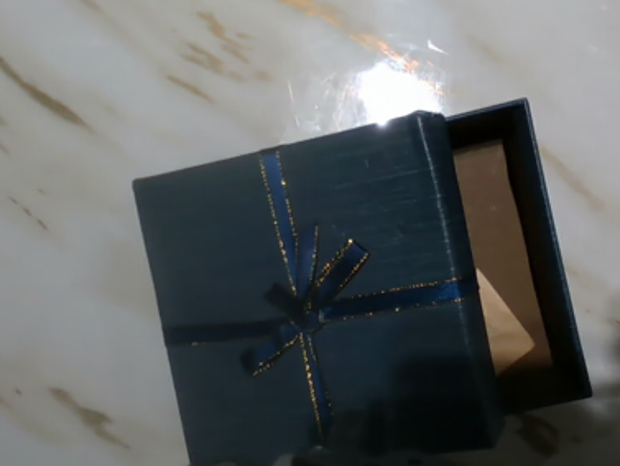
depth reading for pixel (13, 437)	44.8 cm
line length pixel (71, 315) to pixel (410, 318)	21.4 cm
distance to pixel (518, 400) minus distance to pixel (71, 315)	-8.8 cm
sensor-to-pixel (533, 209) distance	37.0 cm
